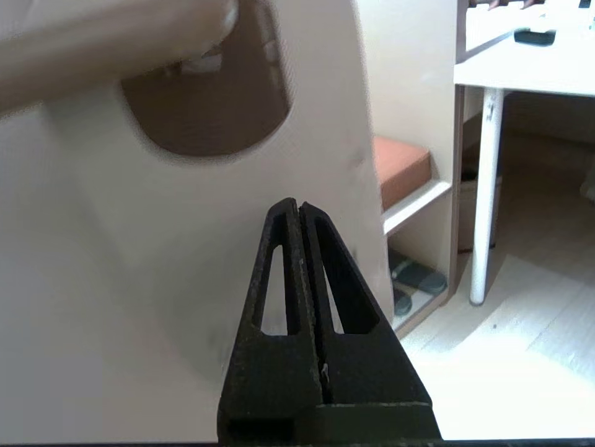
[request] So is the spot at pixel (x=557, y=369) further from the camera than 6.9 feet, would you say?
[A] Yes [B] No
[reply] B
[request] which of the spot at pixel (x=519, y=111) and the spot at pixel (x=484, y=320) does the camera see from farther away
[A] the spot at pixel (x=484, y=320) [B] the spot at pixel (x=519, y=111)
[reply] B
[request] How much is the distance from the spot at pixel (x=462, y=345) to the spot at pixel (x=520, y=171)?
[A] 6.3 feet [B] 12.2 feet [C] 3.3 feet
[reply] C
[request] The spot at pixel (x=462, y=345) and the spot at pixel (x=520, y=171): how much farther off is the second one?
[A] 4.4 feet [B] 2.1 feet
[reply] B
